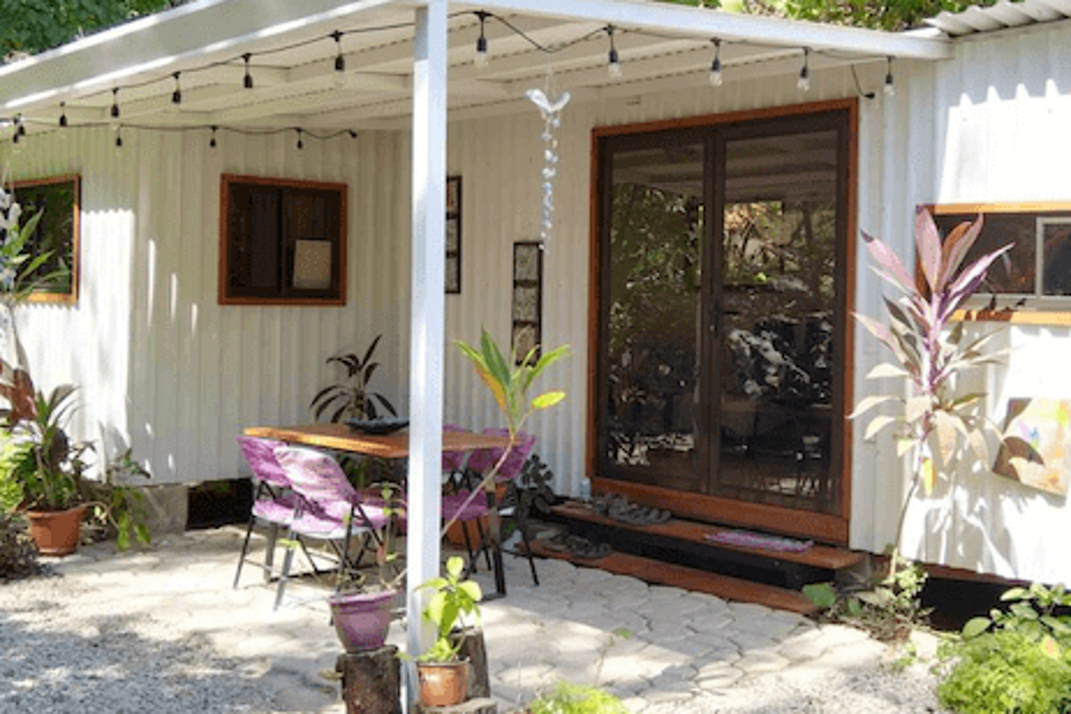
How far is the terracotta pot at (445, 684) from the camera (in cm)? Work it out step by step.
Edge pixels: (417, 684), (467, 684)
Physical size ≈ 16.2 cm
Size in pixels = 467 − 417 = 50 px
Focal length ≈ 1380 px
Depth = focal length × physical size ÷ size in pixels = 1380 × 16.2 ÷ 50 = 447.1 cm
